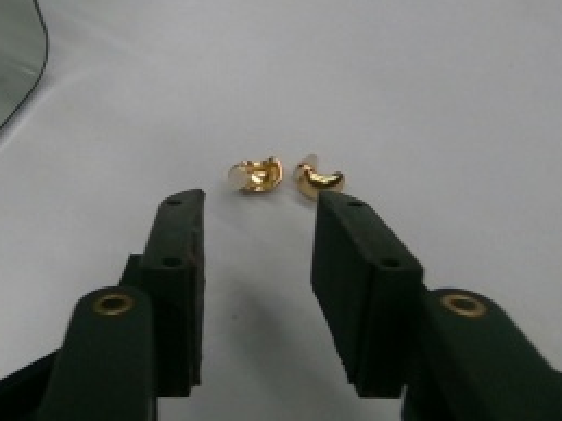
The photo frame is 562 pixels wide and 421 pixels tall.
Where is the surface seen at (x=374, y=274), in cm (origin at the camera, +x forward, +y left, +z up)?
(7.3, -1.4, -1.0)

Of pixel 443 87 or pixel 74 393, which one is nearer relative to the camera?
pixel 74 393

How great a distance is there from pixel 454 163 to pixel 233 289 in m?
0.081

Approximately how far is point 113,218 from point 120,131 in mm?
29

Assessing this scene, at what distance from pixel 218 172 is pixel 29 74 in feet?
0.232

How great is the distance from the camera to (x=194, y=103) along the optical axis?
0.492ft

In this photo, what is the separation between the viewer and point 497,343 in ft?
0.208

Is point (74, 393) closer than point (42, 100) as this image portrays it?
Yes

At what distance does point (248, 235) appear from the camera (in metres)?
0.133

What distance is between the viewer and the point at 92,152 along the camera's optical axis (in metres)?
0.136

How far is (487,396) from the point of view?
5.4cm

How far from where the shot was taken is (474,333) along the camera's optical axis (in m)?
0.065

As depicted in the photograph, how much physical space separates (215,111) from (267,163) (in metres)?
0.026

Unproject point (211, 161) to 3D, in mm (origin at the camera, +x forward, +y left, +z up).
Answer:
(141, 21, 15)

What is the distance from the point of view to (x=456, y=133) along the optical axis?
0.161 metres

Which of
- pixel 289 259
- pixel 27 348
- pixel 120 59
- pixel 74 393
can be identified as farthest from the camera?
pixel 120 59

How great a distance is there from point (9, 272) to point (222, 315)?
0.058 metres

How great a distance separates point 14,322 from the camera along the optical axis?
0.112 m

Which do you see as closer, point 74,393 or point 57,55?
point 74,393

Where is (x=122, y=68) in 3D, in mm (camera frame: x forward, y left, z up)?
(151, 53, 47)

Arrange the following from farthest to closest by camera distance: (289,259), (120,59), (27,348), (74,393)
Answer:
(120,59) → (289,259) → (27,348) → (74,393)

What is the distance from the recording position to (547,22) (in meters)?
0.191

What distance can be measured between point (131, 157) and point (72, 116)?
2.4 cm
